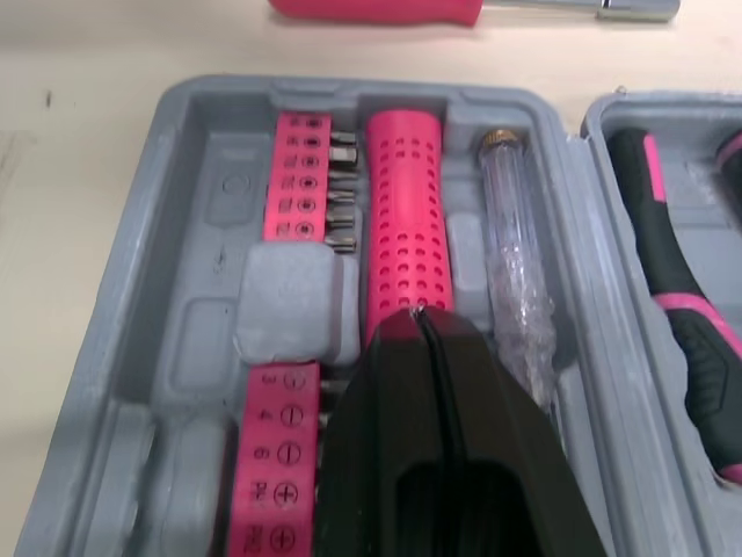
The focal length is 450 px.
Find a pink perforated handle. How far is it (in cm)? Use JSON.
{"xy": [408, 248], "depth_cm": 11.4}
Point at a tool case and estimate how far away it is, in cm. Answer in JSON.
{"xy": [135, 482], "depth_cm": 8.9}
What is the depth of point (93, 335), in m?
0.099
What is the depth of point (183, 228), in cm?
13.0
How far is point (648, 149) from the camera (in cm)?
13.3
